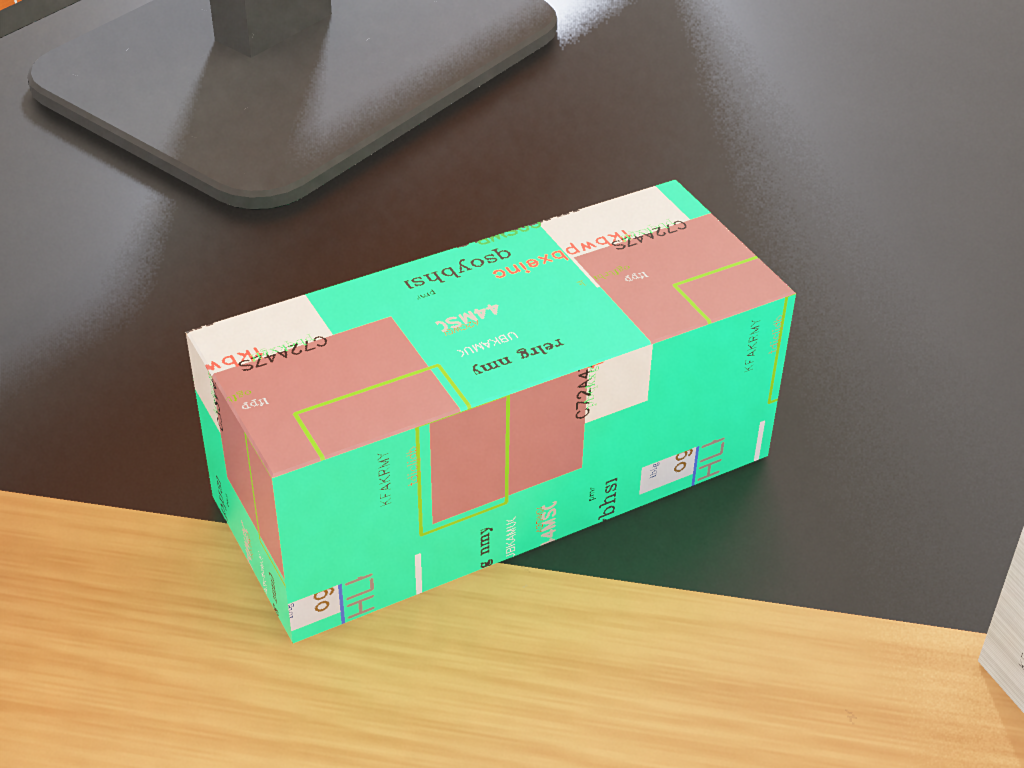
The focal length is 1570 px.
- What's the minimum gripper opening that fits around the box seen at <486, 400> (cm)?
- 10.3 cm
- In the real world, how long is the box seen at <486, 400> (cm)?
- I'd say 20.3 cm.
